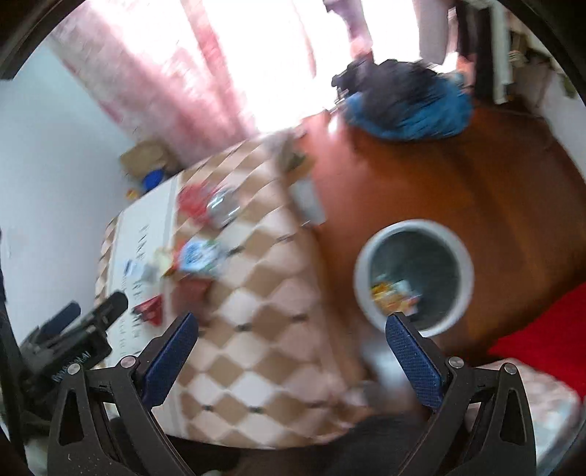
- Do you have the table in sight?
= yes
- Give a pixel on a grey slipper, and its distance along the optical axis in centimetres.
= not in view
